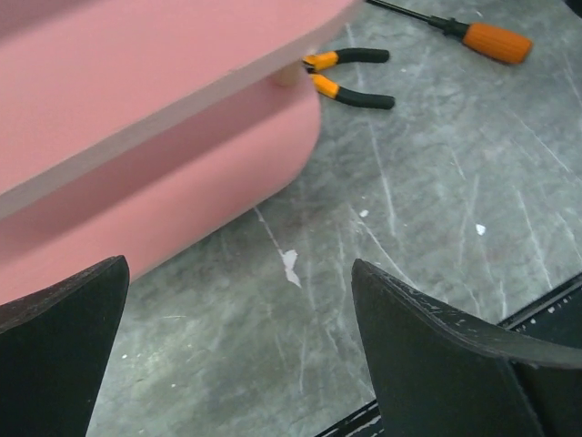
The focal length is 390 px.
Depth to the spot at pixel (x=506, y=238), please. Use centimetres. 37.0 cm
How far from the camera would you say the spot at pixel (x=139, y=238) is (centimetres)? 29.9 cm
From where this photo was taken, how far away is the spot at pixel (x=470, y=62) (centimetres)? 43.9 cm
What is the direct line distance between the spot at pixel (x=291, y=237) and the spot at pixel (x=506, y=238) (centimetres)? 19.5 cm
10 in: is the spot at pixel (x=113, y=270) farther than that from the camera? no
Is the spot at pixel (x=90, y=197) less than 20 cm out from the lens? no
